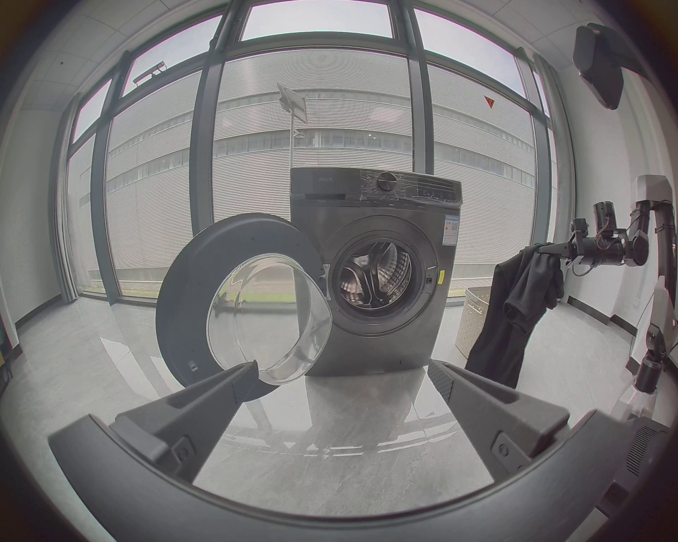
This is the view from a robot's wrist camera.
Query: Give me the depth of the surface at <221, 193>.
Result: 1093 millimeters
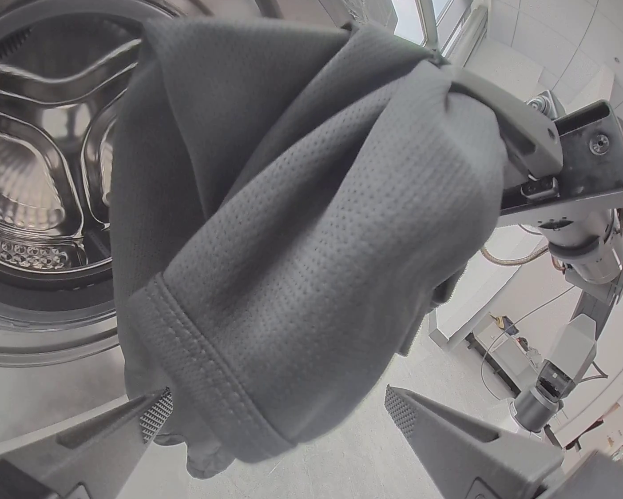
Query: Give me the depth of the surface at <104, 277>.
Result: 233 millimeters
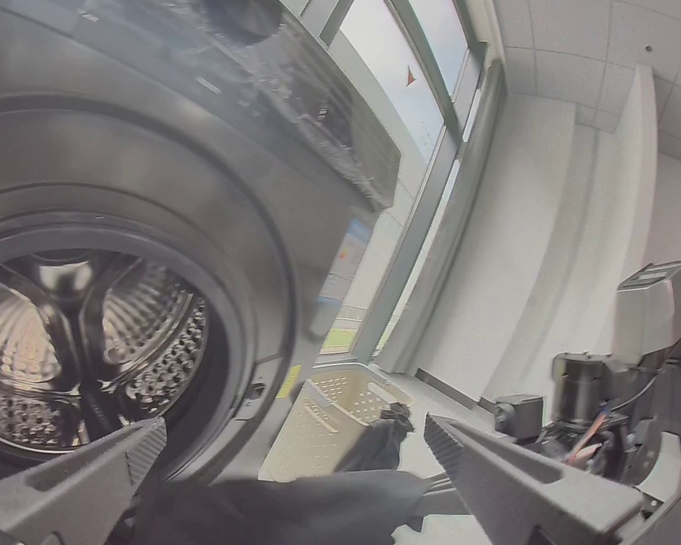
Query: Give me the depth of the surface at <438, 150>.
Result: 2050 millimeters
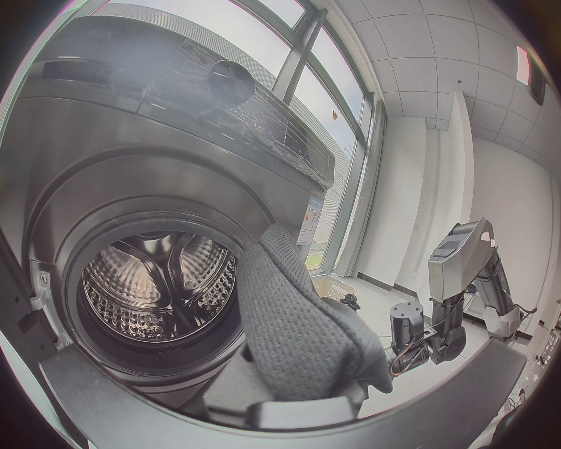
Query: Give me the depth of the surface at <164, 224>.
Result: 148 millimeters
